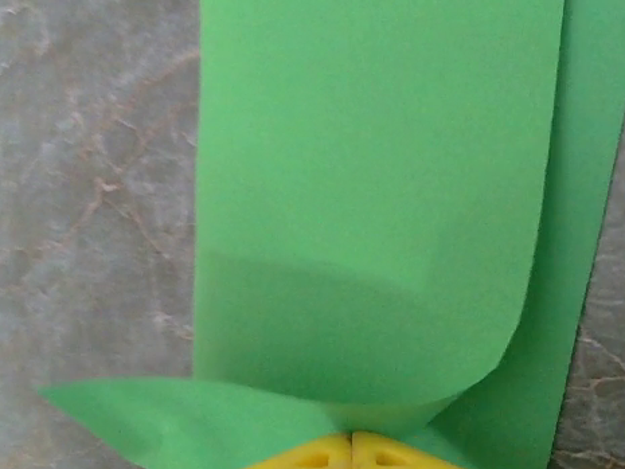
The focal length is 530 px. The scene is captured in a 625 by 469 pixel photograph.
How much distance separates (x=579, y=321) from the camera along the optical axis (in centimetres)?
8.2

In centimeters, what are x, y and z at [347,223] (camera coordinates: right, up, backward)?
(0.8, 0.2, -11.1)

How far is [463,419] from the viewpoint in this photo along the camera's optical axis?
0.09 m

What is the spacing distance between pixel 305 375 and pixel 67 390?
0.13m

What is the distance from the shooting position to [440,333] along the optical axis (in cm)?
9.7

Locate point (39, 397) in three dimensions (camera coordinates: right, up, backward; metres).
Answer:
(-0.115, -0.069, -0.227)

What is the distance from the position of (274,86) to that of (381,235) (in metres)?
0.05

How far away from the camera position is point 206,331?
14.6 cm

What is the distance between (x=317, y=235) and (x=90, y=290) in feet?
0.37

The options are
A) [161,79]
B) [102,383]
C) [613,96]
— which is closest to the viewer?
[613,96]

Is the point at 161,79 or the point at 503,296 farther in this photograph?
the point at 161,79

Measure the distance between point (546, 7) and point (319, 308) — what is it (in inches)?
2.85

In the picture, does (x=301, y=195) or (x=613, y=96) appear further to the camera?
(x=301, y=195)

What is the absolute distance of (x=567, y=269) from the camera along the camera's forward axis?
8.2 cm

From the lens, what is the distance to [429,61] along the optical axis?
9.8 centimetres

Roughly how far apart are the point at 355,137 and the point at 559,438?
69 mm

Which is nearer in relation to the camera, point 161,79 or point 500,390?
point 500,390

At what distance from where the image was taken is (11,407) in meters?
0.25

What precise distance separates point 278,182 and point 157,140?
5.4cm

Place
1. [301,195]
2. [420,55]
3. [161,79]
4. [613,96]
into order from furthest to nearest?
[161,79], [301,195], [420,55], [613,96]

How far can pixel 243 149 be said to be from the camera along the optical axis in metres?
0.13

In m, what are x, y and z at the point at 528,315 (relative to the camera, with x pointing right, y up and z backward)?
(0.037, -0.014, -0.086)

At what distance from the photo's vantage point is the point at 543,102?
3.31 inches
